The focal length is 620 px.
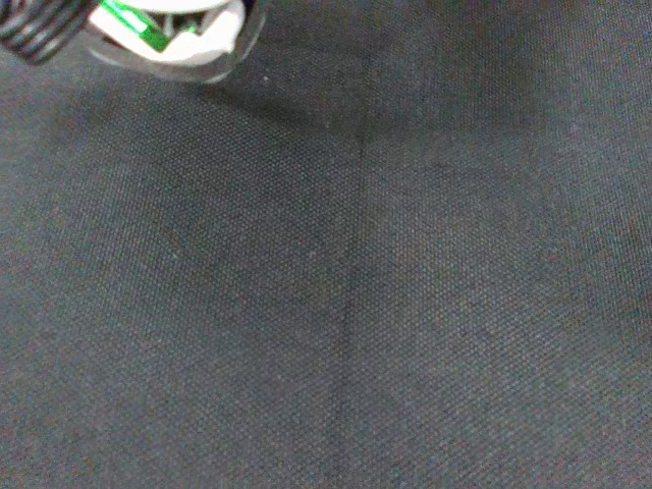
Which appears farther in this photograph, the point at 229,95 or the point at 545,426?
the point at 229,95

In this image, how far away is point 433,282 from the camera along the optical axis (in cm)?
11.4

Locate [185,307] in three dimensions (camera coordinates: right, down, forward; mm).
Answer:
(-25, 11, 109)

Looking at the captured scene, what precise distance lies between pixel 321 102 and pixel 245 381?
0.061m

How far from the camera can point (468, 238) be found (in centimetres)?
11.9

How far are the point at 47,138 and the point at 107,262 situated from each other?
0.101ft

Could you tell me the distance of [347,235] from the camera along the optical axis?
0.118 meters

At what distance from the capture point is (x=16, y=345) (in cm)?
10.5

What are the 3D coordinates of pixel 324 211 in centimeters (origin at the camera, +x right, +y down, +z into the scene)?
(-0.1, -0.7, 12.0)

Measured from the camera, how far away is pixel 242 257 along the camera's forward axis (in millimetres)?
114

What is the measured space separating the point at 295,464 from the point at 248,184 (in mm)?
53

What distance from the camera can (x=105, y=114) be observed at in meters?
0.127

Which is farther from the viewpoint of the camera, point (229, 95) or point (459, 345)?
point (229, 95)

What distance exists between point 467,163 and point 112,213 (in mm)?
70

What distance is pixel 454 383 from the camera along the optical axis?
106 millimetres

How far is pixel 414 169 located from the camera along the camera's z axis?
125 millimetres

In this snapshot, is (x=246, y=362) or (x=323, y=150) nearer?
(x=246, y=362)

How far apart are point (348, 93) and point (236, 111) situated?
0.024 metres

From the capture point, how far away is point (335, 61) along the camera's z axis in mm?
137

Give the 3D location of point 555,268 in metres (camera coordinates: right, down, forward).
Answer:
(0.042, 0.004, 0.117)

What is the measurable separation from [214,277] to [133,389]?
0.023 metres
